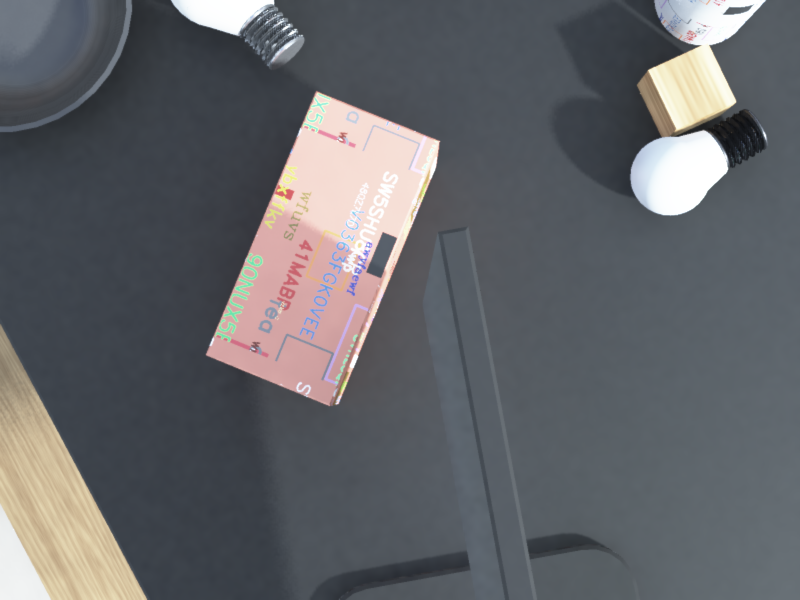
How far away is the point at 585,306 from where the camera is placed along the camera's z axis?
72.8 centimetres

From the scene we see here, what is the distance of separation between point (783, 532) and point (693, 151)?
215 millimetres

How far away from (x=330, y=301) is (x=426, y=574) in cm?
16.7

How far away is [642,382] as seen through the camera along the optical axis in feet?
2.379

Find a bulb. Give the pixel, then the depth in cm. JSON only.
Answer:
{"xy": [693, 163], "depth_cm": 69.2}

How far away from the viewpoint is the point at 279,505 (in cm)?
72.2

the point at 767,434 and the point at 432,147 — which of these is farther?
the point at 767,434

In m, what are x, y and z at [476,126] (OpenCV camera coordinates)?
(0.043, -0.097, 0.735)

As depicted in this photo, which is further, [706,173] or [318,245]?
[706,173]

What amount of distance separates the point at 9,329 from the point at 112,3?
0.189 metres

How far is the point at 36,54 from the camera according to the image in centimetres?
73.4

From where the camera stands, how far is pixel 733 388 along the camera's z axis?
725 mm

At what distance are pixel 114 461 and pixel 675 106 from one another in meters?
0.361

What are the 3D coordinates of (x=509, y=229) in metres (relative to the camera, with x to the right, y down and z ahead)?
(0.061, -0.039, 0.731)

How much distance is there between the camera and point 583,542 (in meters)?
0.720

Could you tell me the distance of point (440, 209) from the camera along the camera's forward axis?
2.401ft

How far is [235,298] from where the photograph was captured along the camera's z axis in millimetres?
650

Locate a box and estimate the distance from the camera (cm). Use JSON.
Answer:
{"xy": [325, 250], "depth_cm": 65.2}
